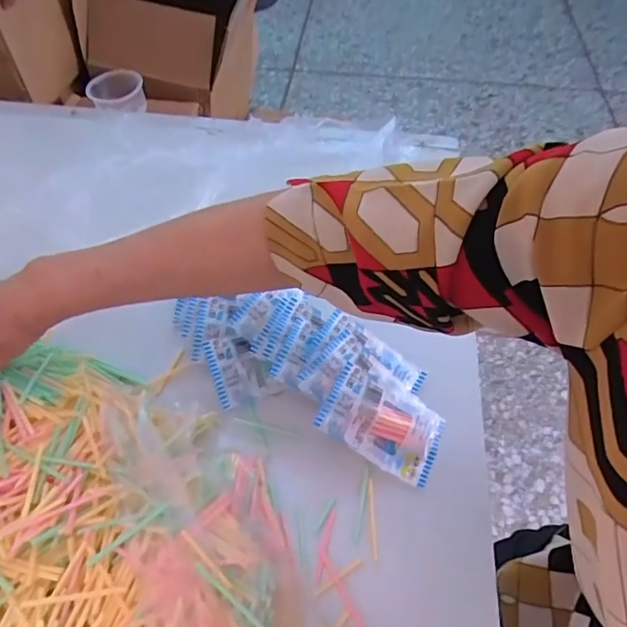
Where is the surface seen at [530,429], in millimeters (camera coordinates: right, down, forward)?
(526, 281, 1231)

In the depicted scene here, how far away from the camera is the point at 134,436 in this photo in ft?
1.29

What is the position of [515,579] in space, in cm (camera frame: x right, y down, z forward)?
(18.5, 24.3, 46.6)

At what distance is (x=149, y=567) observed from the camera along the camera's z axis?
33.1 cm

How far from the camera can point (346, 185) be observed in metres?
0.31

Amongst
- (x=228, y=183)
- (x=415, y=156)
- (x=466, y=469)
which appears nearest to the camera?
(x=466, y=469)

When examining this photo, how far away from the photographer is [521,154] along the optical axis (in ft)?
0.83

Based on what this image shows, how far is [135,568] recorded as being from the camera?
0.33 metres

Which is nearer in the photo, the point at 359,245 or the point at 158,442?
the point at 359,245

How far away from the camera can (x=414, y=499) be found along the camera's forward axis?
0.41m

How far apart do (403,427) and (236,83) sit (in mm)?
1343

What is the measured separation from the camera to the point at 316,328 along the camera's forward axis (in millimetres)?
470

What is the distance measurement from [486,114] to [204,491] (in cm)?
264.7

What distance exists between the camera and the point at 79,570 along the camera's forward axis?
1.079 feet

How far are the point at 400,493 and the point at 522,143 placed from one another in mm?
2195

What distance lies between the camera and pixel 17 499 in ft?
1.16

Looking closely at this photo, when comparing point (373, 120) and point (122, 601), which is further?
point (373, 120)

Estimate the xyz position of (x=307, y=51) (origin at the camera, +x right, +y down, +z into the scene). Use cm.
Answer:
(-3.2, -137.1, 266.3)

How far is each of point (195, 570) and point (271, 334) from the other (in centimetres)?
19.8

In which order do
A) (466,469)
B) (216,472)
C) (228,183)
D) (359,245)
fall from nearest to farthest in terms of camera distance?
(359,245) < (216,472) < (466,469) < (228,183)

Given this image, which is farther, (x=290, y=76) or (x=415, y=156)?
(x=290, y=76)

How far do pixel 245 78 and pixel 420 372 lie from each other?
1.29 meters

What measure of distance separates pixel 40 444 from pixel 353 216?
0.934 feet
